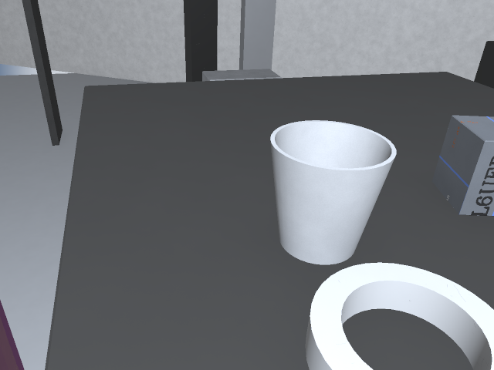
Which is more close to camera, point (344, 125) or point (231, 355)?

point (231, 355)

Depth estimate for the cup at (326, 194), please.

26.0 cm

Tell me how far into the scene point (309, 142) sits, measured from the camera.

32.4 cm

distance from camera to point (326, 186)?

25.7 cm

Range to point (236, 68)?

378.1 cm

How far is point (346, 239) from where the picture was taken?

28.7 cm

